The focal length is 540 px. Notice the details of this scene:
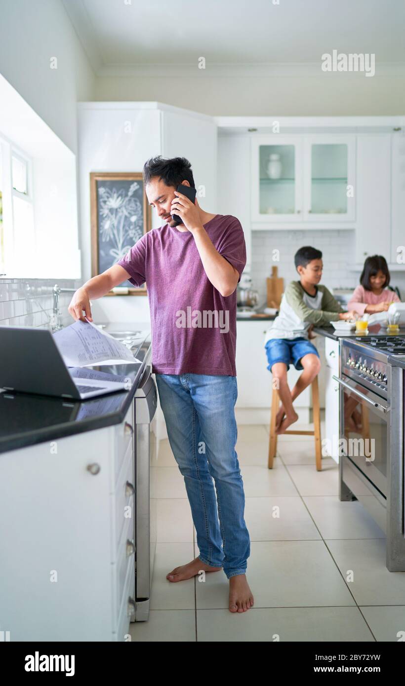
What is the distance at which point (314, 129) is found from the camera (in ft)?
14.7

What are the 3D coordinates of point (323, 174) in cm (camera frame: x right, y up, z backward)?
(103, 143, -463)

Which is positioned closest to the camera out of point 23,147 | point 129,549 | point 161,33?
point 129,549

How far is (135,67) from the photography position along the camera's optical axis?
4648 millimetres

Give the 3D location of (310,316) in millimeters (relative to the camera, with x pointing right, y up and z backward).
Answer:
(686, 167, -3445)

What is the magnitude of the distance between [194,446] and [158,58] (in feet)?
12.2

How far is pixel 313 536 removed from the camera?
8.13 feet

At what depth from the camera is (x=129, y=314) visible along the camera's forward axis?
4.16 metres

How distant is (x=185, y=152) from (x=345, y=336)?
83.7 inches

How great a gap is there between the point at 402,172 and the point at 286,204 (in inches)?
40.0

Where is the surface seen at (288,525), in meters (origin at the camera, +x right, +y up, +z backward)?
(0.41, -0.87, -2.59)

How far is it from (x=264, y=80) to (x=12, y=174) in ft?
8.78

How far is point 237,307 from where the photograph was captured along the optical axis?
15.5 ft

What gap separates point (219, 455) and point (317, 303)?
2.05 metres

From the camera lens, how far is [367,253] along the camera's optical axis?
4.71 m

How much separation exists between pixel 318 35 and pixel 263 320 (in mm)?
2176

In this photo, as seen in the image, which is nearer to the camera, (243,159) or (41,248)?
(41,248)

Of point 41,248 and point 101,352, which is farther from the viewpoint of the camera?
point 41,248

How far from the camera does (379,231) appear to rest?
4684 mm

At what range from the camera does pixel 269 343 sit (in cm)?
360

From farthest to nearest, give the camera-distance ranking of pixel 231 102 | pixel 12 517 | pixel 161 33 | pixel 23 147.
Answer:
pixel 231 102 > pixel 161 33 > pixel 23 147 > pixel 12 517

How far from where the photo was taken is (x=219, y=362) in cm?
180

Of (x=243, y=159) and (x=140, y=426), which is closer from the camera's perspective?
(x=140, y=426)
